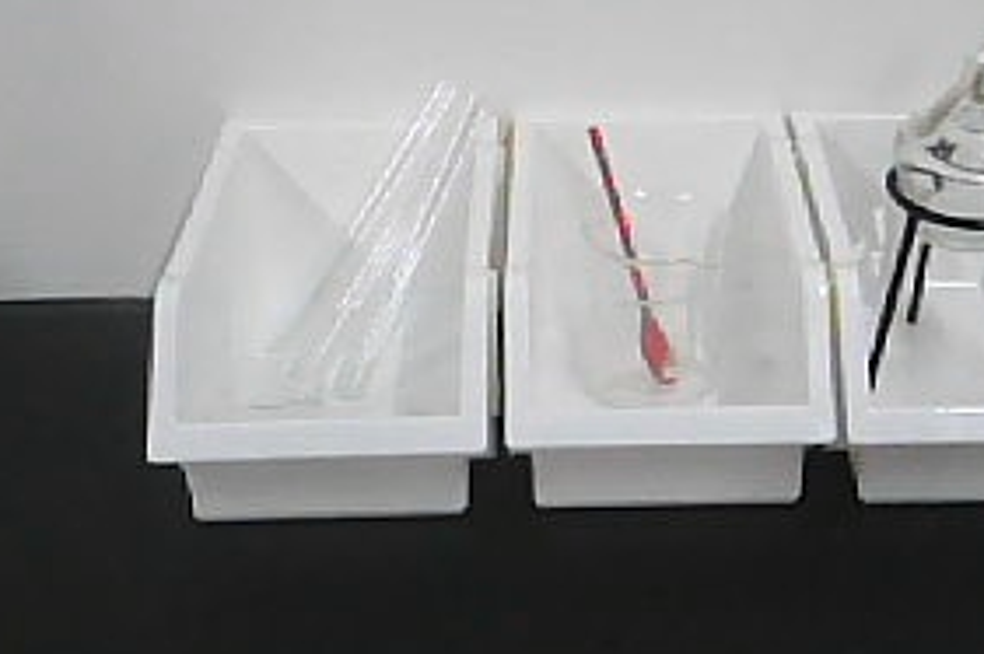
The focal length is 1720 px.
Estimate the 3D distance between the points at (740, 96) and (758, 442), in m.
0.24
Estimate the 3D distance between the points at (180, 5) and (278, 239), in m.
0.15
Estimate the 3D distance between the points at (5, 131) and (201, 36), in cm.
13.1
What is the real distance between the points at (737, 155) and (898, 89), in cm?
9.9
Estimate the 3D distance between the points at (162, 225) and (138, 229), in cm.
1.5
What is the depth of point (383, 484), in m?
0.82
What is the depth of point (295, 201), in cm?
97.9
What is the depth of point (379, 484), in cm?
81.9
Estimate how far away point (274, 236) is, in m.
0.99
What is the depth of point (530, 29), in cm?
96.0
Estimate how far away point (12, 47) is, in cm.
95.3
